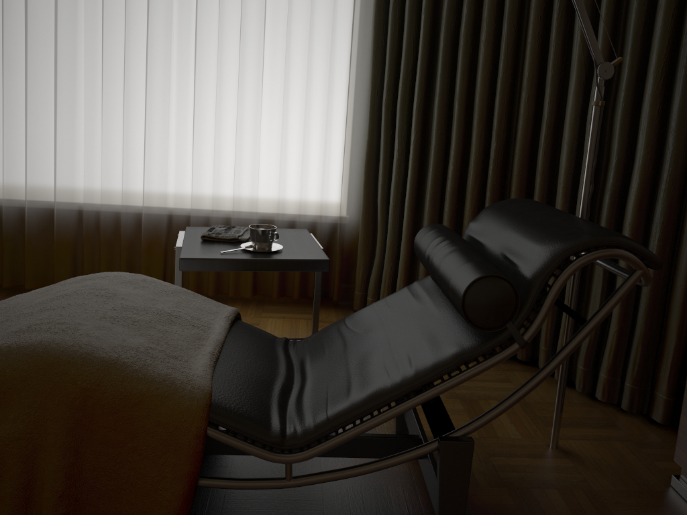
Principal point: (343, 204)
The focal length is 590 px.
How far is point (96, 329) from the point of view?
1.32 meters

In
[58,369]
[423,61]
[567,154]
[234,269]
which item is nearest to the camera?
[58,369]

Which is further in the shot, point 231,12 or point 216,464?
point 231,12

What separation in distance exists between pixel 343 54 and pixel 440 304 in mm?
1739

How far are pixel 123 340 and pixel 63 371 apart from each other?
0.15 metres

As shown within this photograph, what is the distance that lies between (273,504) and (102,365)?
2.09ft

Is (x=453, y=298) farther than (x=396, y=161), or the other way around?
(x=396, y=161)

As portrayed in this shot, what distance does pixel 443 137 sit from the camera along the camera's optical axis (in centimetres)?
261

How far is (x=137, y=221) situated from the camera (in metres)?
3.01

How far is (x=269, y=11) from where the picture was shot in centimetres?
289

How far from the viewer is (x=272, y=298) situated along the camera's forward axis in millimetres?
3201

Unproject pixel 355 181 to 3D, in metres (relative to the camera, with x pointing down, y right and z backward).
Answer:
(-0.12, 0.06, -3.03)

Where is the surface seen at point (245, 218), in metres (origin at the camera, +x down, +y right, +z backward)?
(0.08, -0.50, -3.02)

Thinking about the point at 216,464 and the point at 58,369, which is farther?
the point at 216,464

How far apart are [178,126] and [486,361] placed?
2.14m

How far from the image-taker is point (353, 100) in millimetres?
2951

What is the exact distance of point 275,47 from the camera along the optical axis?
2920 mm

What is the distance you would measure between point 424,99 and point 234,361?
1.58 meters

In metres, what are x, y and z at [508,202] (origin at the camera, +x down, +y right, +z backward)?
(-0.01, 0.48, -1.73)

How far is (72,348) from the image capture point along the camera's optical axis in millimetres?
1221

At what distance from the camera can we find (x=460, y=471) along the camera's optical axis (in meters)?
1.27

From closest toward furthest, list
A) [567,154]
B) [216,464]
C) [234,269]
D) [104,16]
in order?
1. [216,464]
2. [234,269]
3. [567,154]
4. [104,16]

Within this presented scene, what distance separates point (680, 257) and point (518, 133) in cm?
76
